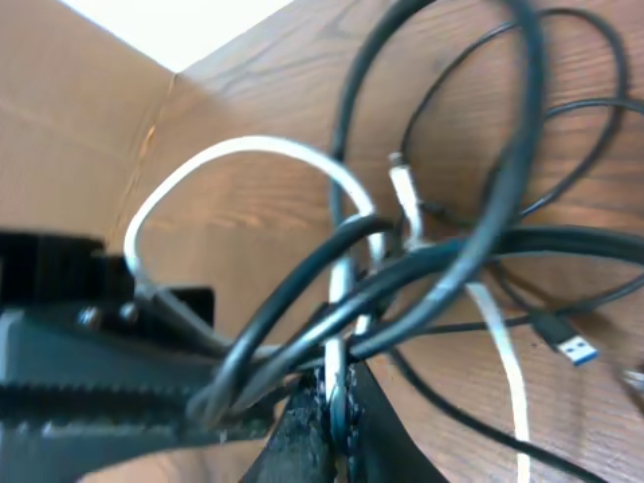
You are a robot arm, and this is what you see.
Please tell me the depth of the spot at pixel <577, 411> as seen from the camera. In mm, please. Answer: Roughly 209 millimetres
Camera-to-spot at pixel <560, 199> range? In mm, please. Answer: Roughly 250 millimetres
From this vantage point, how far off is the spot at pixel <209, 78>? In mm, please. Answer: Roughly 760 millimetres
